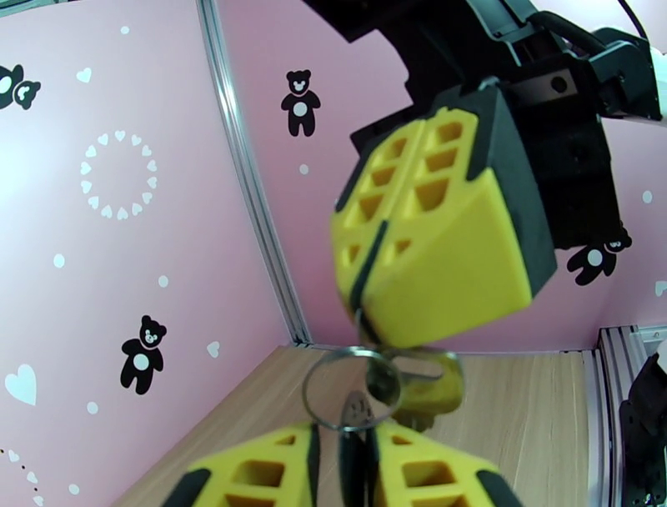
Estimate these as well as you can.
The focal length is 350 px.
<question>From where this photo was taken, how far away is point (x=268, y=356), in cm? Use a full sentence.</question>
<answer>Measured from the camera, point (x=268, y=356) is 82.5cm away.</answer>
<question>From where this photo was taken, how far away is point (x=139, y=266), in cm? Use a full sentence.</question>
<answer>Measured from the camera, point (x=139, y=266) is 57.2cm away.</answer>
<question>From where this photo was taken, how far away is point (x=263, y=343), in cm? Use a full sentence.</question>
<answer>Measured from the camera, point (x=263, y=343) is 82.6cm away.</answer>
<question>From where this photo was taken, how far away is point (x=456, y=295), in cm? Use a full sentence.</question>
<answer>Measured from the camera, point (x=456, y=295) is 7.2cm away.</answer>
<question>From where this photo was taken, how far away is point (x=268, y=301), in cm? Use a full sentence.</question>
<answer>Measured from the camera, point (x=268, y=301) is 85.6cm away.</answer>
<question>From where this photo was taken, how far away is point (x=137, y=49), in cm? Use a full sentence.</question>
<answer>Measured from the camera, point (x=137, y=49) is 54.1cm away.</answer>
